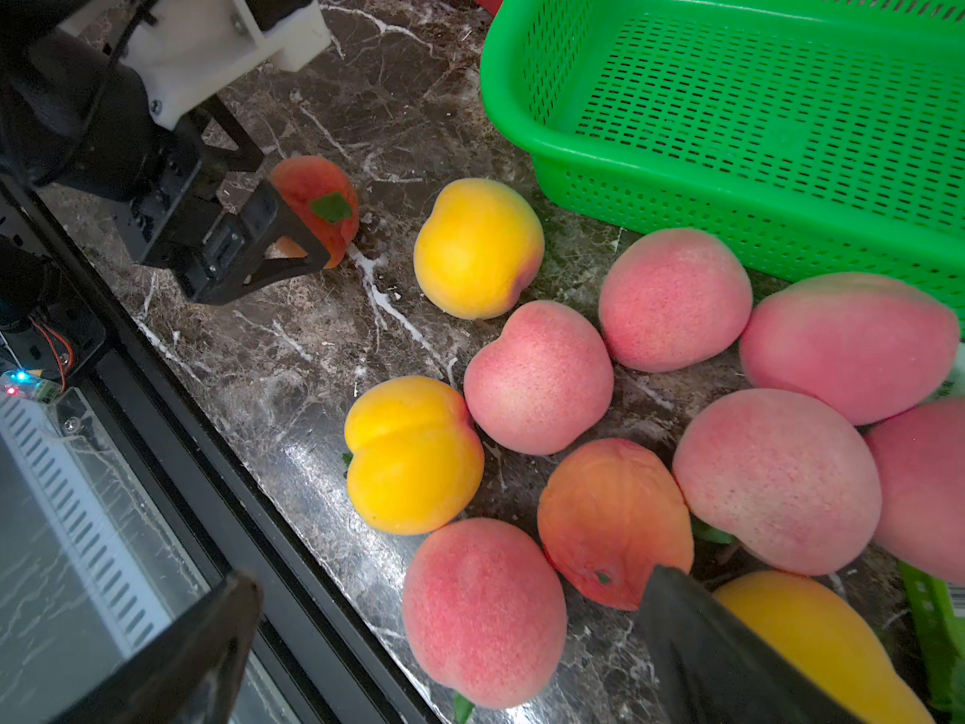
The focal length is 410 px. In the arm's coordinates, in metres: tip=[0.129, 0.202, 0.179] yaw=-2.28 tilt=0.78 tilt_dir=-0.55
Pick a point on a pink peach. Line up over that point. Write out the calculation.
Pink peach: pixel (482, 617)
Spot straight below the gripper: (490, 541)
Error right in the image ~ -0.004 m
Error up in the image ~ -0.028 m
Image right, in the arm's axes = (cos(yaw), sin(yaw)) = (cos(-2.28), sin(-2.28)) = (-0.651, -0.759)
Image up, in the arm's axes = (-sin(yaw), cos(yaw)) = (0.759, -0.651)
Move = error right * image right + error up * image up = -0.004 * (-0.651, -0.759) + (-0.028) * (0.759, -0.651) = (-0.019, 0.021) m
Target = tip + move = (0.129, 0.202) + (-0.019, 0.021) = (0.110, 0.223) m
Length of the move = sqrt((-0.019)**2 + 0.021**2) = 0.028 m
Lined up to begin with (within 0.02 m)? 0.028 >= 0.02, so no
